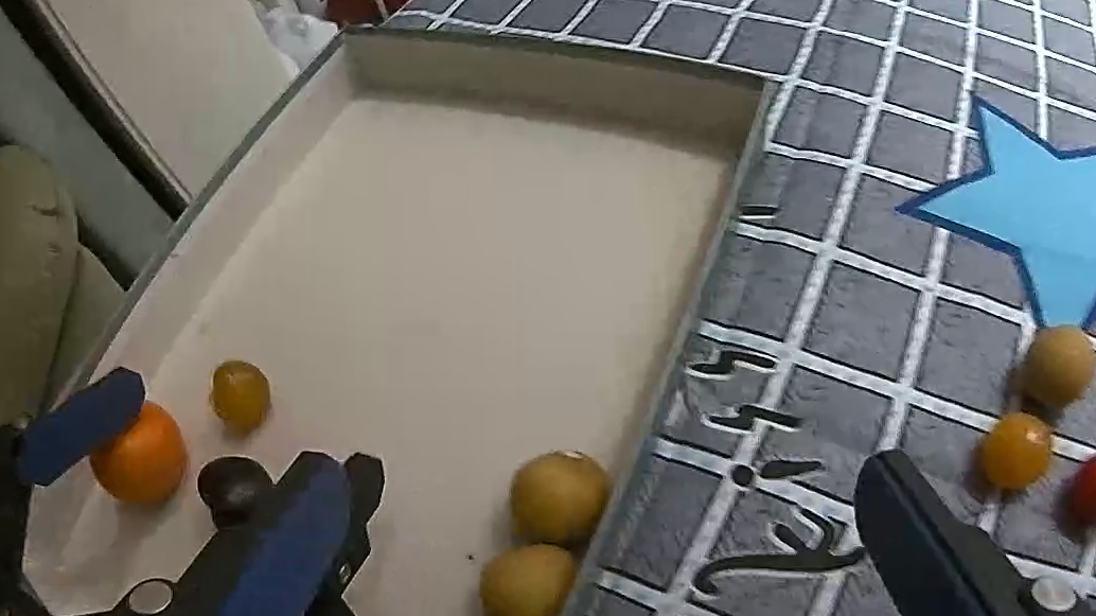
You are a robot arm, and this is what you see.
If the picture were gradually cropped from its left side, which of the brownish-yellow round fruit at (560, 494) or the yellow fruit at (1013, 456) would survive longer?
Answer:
The yellow fruit
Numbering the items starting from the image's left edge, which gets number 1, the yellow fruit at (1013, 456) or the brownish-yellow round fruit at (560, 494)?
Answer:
The brownish-yellow round fruit
